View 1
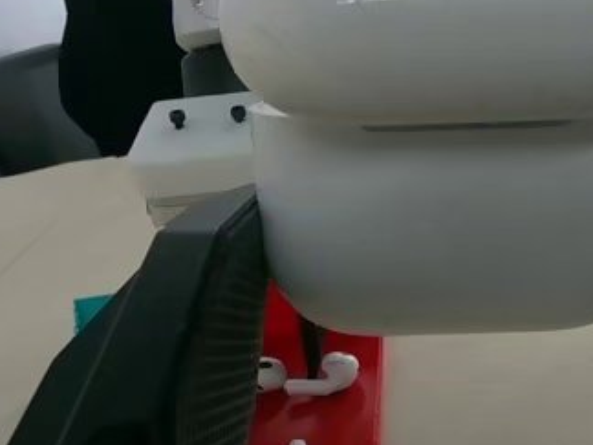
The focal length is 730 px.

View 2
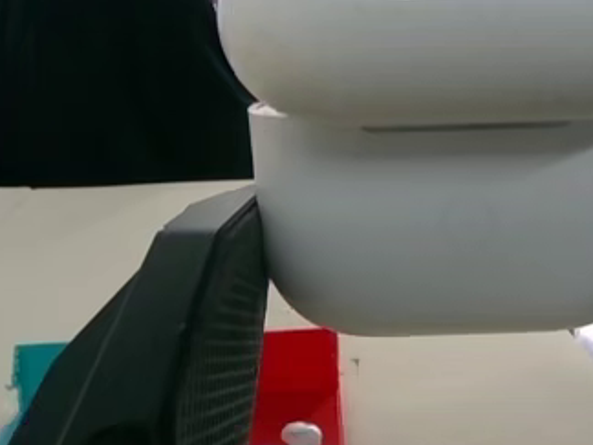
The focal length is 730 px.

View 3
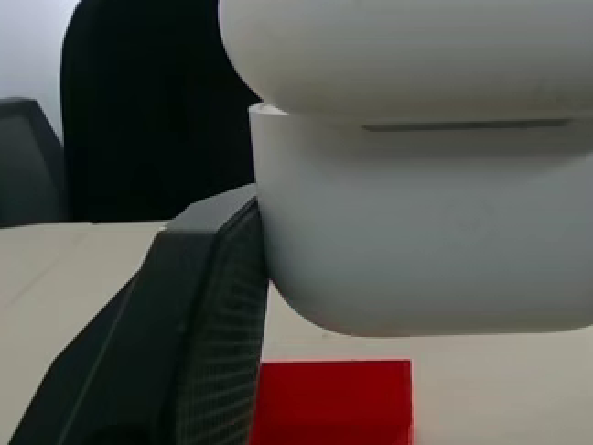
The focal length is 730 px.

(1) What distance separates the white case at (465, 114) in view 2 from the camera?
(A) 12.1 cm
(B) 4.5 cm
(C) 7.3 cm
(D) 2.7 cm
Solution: C
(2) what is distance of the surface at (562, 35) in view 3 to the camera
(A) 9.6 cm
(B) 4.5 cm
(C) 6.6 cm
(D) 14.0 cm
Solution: C
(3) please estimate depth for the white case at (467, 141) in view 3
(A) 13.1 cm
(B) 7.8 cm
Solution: B
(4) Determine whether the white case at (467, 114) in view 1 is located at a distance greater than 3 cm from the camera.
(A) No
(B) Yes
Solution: B
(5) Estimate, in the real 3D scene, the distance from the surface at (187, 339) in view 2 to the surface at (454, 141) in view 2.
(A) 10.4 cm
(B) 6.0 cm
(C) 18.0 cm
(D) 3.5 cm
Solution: D
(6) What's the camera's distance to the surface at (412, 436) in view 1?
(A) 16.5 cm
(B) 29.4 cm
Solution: B
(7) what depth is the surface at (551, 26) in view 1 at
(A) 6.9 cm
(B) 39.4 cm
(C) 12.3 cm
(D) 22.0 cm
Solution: A
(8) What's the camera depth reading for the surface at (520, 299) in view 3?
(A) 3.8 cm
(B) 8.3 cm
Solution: B
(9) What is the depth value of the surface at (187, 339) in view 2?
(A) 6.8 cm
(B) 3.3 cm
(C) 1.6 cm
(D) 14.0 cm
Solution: A
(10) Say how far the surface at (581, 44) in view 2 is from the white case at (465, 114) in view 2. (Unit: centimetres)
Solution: 1.4 cm
